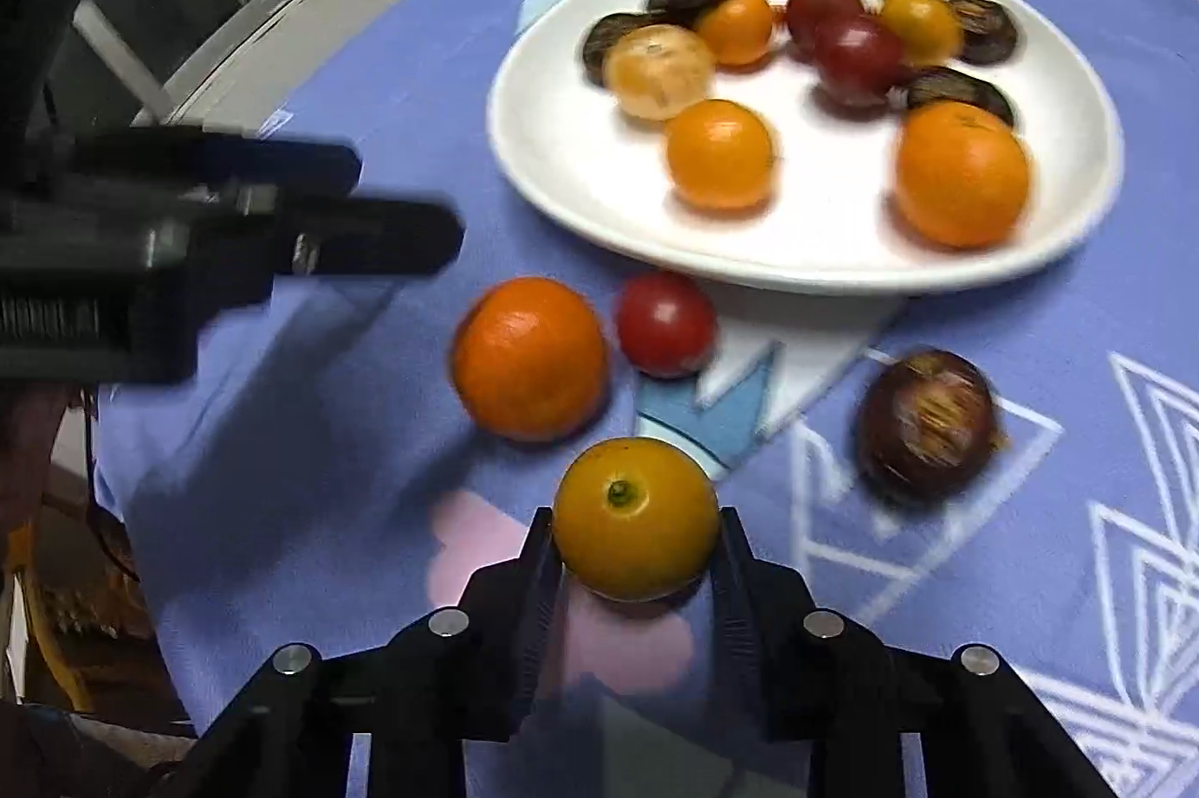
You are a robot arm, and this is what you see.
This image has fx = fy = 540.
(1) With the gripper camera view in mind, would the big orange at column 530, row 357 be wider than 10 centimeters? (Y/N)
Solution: N
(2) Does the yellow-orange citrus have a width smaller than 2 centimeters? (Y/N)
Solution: N
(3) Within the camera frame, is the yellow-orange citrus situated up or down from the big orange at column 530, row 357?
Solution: down
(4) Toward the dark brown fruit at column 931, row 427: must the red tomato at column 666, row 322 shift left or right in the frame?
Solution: right
